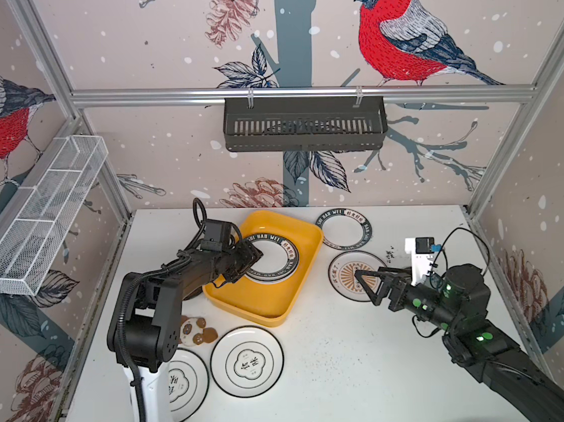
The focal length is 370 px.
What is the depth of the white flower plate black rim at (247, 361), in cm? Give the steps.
Edges: (221, 387), (273, 335)
Actual size: about 17.3 cm
Apparent size = sqrt((273 - 221)^2 + (387 - 335)^2) = 74 px
Depth = focal length * actual size / apparent size = 370 * 17.3 / 74 = 86.5 cm
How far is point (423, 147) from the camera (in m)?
1.09
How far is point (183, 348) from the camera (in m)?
0.91
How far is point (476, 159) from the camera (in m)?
1.12
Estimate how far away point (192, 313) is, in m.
0.99
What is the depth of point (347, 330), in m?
0.95
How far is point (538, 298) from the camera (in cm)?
95.8
